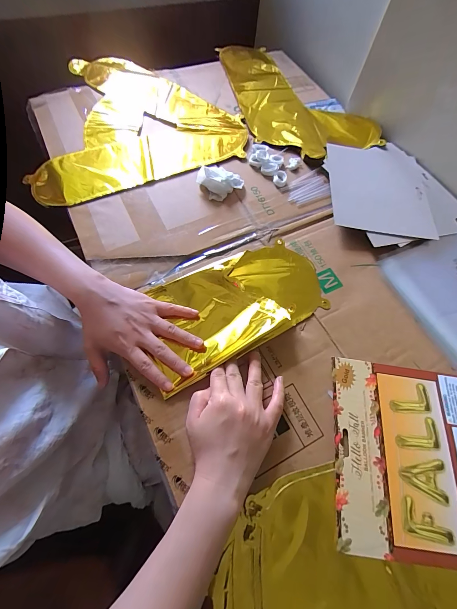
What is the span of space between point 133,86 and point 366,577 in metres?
0.838

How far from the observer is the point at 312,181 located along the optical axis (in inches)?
19.85

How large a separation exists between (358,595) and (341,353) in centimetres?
22.9

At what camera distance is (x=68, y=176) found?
464 mm

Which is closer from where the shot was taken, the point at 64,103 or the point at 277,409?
the point at 277,409

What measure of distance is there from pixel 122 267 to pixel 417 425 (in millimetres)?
420

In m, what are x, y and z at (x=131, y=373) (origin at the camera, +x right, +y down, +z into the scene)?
(-0.116, 0.081, 0.340)

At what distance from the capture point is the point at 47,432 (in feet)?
1.041

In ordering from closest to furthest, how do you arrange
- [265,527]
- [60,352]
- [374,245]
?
[265,527] < [60,352] < [374,245]

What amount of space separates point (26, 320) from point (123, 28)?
0.998 meters

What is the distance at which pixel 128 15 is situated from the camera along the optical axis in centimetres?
83.1

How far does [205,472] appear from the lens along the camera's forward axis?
26.6cm

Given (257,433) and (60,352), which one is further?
(60,352)

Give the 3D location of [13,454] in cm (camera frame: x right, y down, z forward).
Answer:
(-19.5, 13.7, 26.0)

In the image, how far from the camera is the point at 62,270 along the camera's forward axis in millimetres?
347

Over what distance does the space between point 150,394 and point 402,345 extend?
32.6cm

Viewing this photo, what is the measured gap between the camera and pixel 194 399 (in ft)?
0.999

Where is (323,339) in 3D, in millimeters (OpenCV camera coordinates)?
(123, 46, 372)

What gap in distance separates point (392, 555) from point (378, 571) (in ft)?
0.064

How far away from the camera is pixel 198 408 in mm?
297

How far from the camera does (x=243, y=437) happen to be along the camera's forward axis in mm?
278

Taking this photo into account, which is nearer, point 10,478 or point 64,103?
point 10,478

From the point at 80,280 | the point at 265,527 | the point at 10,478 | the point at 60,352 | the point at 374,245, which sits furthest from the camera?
the point at 374,245
